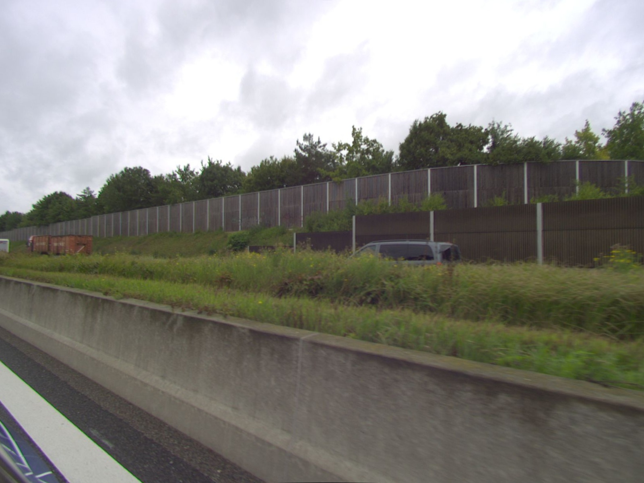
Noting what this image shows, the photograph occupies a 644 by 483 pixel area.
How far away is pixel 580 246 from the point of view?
1903 centimetres

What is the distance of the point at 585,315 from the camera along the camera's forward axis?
293 centimetres

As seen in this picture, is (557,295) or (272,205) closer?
(557,295)

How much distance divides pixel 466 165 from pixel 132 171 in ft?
220

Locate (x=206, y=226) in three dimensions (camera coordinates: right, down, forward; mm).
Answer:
(-17298, -2143, 60497)

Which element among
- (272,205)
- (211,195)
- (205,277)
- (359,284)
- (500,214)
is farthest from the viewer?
(211,195)

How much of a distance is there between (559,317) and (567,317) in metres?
0.09

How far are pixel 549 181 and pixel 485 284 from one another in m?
34.9

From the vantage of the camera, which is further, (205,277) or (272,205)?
(272,205)

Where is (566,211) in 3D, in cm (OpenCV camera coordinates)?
(1198, -141, 1944)

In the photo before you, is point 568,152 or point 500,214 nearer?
point 500,214

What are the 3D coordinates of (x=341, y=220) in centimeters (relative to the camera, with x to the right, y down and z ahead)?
(191, -200, 3881)

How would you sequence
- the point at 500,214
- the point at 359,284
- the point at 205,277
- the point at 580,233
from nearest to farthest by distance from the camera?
the point at 359,284 → the point at 205,277 → the point at 580,233 → the point at 500,214

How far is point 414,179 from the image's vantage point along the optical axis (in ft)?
123

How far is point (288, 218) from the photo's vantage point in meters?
48.5

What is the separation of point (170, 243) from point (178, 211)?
257 inches

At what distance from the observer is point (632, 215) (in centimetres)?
1770

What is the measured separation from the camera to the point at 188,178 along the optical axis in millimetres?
71962

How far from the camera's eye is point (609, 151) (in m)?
37.2

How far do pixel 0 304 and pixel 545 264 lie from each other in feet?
31.6

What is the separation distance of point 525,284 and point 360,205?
34.8 metres

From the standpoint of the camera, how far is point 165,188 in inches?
2725

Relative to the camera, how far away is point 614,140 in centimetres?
3533
